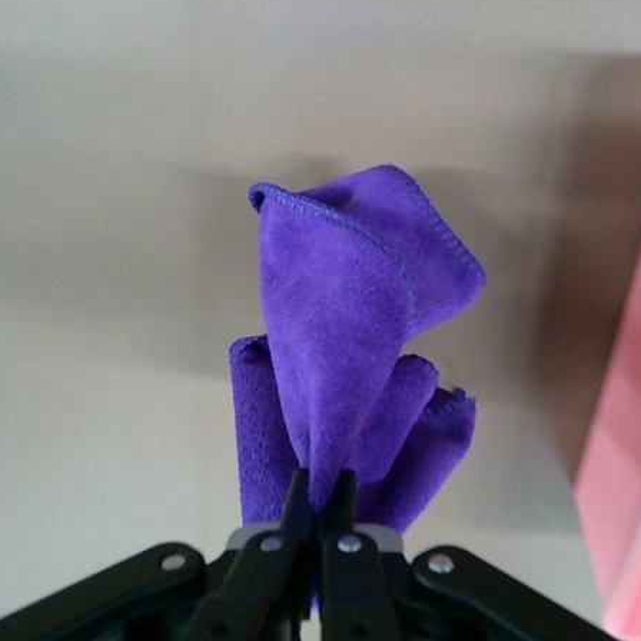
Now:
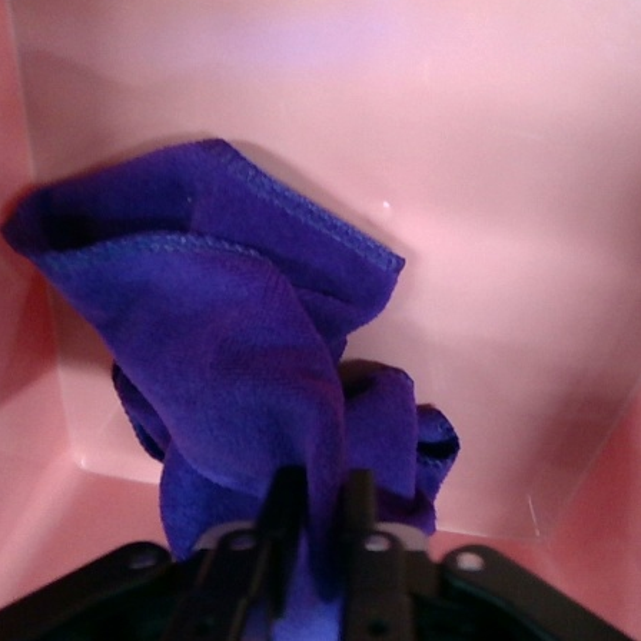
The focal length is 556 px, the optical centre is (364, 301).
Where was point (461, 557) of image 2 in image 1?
on the gripper
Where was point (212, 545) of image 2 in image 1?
on the gripper
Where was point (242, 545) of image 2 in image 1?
on the gripper
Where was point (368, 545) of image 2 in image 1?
on the gripper
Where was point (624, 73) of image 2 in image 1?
out of view
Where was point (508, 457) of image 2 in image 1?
out of view
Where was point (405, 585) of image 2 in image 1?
on the gripper
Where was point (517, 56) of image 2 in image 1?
out of view
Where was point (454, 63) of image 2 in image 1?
out of view
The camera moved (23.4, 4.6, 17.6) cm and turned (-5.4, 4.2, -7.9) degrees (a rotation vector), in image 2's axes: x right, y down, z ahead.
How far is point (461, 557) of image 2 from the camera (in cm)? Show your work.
In image 1: it moves with the camera, so can't triangulate
Depth ≈ 11.1 cm
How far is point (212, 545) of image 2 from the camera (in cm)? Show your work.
In image 1: it moves with the camera, so can't triangulate
Depth ≈ 11.8 cm
